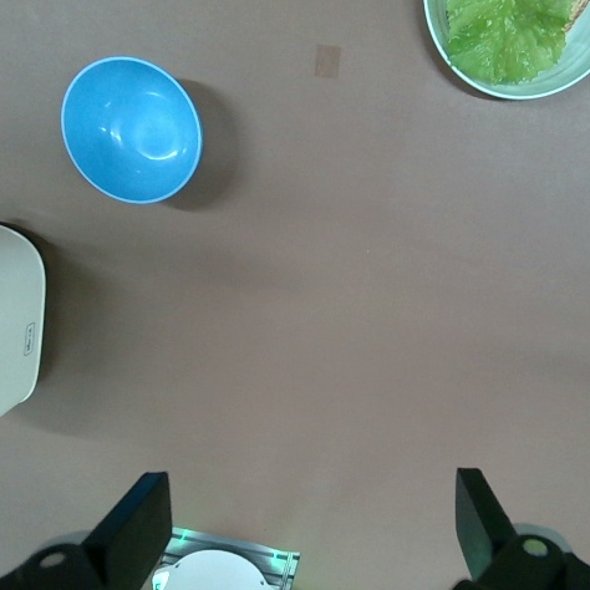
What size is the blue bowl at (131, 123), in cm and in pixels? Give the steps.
Physical span ≈ 13.0 cm
Edges: (84, 176), (177, 83)
Span in pixels = √((177 - 84)² + (176 - 83)²) = 132 px
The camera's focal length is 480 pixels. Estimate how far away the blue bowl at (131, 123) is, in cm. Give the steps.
Depth = focal length × physical span / span in pixels = 480 × 13.0 / 132 = 47.3 cm
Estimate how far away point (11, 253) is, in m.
0.518
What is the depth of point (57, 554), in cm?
10.4
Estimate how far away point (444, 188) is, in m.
0.524
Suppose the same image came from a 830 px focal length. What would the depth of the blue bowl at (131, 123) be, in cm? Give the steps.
Depth = focal length × physical span / span in pixels = 830 × 13.0 / 132 = 81.7 cm
